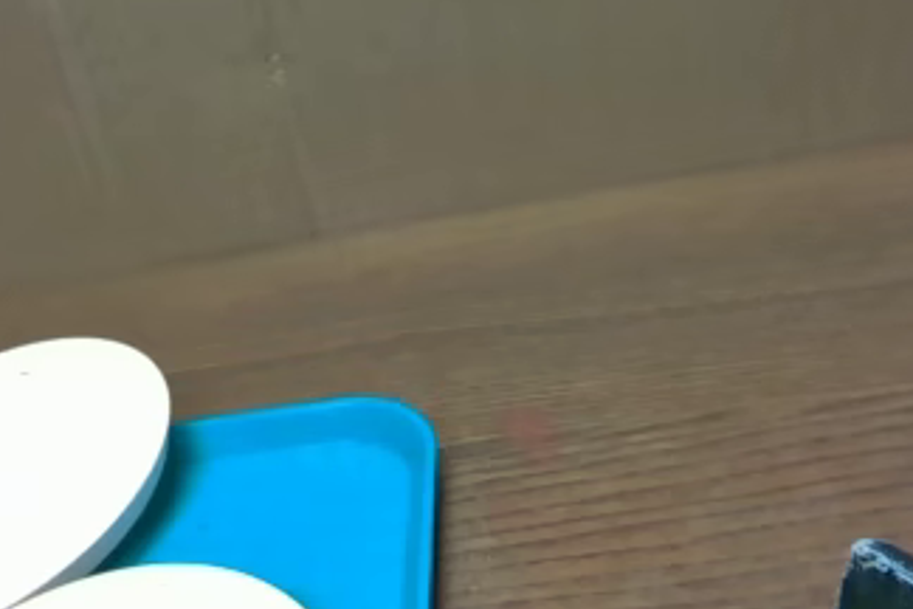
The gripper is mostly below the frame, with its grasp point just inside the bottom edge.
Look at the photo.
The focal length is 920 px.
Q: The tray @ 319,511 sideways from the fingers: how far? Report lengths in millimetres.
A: 32 millimetres left
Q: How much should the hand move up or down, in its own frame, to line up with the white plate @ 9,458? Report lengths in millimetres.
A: 219 millimetres down
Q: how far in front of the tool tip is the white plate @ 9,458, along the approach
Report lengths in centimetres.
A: 30.9 centimetres
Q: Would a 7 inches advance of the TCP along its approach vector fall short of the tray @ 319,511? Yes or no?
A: yes
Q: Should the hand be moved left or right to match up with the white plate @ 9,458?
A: left
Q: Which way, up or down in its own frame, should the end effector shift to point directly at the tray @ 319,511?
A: down
